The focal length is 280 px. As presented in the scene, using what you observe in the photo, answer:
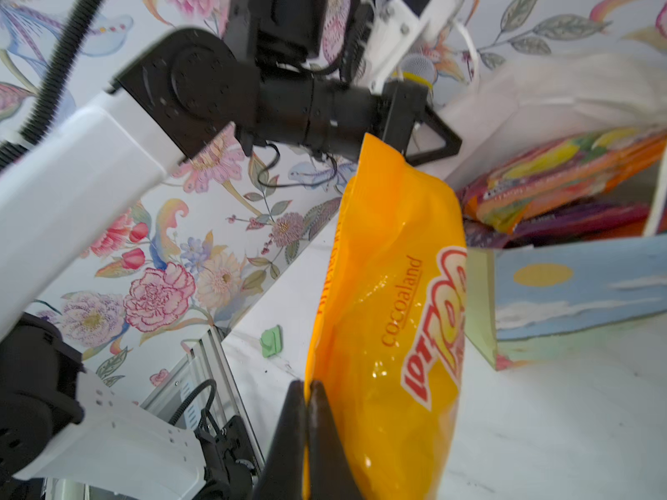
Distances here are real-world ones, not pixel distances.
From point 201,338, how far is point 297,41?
2.125 ft

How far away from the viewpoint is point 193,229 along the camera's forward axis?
53.5 cm

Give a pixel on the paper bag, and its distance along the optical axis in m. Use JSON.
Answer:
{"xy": [585, 286], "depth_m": 0.211}

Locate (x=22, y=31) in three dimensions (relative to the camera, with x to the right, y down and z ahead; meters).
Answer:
(-0.386, -0.254, 0.293)

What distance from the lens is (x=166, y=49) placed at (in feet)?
0.482

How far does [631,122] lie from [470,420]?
1.065 ft

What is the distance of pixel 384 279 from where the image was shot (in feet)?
0.385

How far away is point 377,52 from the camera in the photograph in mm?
235

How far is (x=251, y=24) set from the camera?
6.89 inches

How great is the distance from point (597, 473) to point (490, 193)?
0.924 ft

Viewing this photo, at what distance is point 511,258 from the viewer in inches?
7.67

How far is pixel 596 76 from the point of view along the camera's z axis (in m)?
0.247

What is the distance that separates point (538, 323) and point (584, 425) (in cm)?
15.2

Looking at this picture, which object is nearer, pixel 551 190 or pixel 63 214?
pixel 63 214

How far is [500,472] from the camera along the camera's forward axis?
339 mm

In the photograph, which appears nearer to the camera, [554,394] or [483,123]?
[483,123]

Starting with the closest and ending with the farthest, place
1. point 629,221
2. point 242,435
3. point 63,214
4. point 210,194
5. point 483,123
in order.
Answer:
1. point 63,214
2. point 629,221
3. point 483,123
4. point 242,435
5. point 210,194

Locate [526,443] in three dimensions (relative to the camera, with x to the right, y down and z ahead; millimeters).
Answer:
(208, 197, 342)
